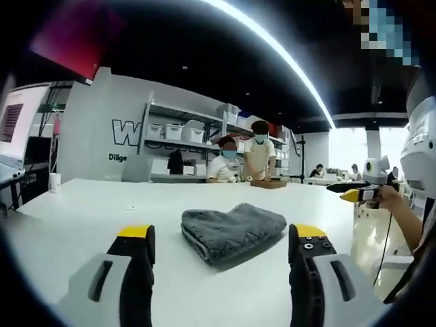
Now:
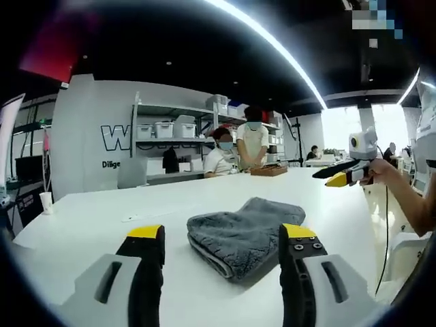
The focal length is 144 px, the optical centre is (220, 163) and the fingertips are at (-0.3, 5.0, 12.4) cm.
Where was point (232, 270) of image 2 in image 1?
[210, 253]
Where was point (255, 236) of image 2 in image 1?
[235, 231]
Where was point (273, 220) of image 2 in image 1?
[255, 222]
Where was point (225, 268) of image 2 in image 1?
[205, 250]
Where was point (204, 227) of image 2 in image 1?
[195, 219]
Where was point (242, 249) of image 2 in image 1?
[222, 239]
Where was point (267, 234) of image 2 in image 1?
[245, 231]
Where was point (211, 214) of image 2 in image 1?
[203, 210]
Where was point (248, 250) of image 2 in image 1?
[226, 240]
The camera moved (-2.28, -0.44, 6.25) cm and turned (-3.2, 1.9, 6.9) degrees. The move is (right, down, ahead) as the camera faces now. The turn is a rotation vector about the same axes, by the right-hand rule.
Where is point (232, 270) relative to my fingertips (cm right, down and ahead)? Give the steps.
Same point in image 1: (210, 253)
Lens distortion: too large to triangulate
Depth by eye ≈ 15.6 cm
Right of the camera ≈ 1.7 cm
Down from the camera ≈ 14.7 cm
Offset = (right, down, depth) - fingertips = (1.7, 14.7, 15.6) - (-0.3, 5.0, 12.4) = (2.0, 9.7, 3.2) cm
Between the fingers? no
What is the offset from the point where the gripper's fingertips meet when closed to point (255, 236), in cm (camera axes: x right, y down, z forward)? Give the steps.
Same point in image 1: (235, 231)
Lens distortion: too large to triangulate
Depth by eye ≈ 21.5 cm
Right of the camera ≈ 6.0 cm
Down from the camera ≈ 12.3 cm
Offset = (right, down, depth) - fingertips = (6.0, 12.3, 21.5) - (-0.3, 5.0, 12.4) = (6.3, 7.3, 9.1) cm
Between the fingers? no
